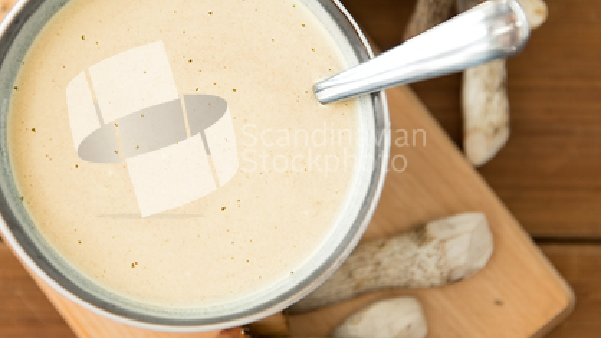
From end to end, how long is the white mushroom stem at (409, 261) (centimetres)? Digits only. 10.6
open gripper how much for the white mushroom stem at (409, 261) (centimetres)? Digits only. 2.7
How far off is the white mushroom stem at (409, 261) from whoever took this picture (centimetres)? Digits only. 34.3
